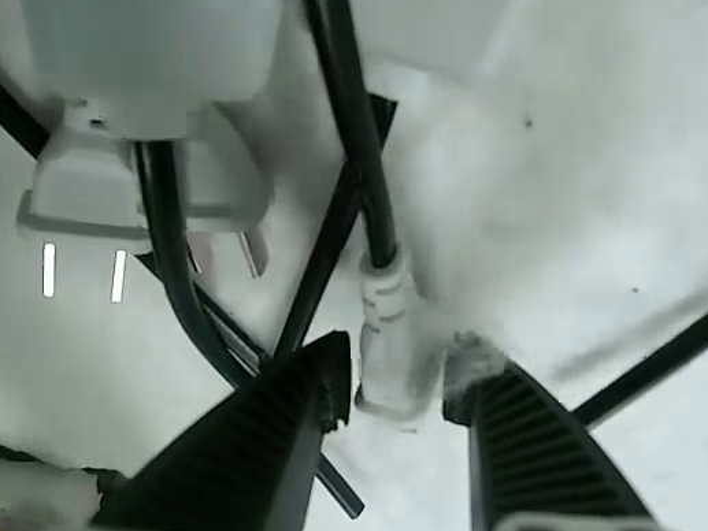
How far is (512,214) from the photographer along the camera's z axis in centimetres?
11.1

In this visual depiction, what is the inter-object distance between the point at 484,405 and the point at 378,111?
5.4 centimetres

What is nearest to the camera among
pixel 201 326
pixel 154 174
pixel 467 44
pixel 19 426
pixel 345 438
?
pixel 467 44

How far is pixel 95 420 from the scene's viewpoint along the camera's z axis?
0.197 metres

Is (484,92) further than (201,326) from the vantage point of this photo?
No

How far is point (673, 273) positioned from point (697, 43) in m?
0.042

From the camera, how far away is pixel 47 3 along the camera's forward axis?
72mm

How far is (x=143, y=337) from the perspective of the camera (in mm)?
163

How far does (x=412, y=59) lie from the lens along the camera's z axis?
79 mm

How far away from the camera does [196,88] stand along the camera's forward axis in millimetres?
80

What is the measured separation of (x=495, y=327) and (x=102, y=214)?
8.0 cm

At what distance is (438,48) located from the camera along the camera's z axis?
0.077 m

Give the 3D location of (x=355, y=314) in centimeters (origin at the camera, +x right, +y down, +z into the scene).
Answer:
(0.0, 1.1, 13.7)

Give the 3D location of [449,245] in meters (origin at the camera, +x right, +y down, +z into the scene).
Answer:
(0.018, -0.004, 0.119)

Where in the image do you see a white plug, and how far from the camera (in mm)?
(386, 315), 114 mm

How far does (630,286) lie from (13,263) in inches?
5.55

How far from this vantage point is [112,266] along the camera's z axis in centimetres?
14.7

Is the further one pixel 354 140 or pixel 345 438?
pixel 345 438
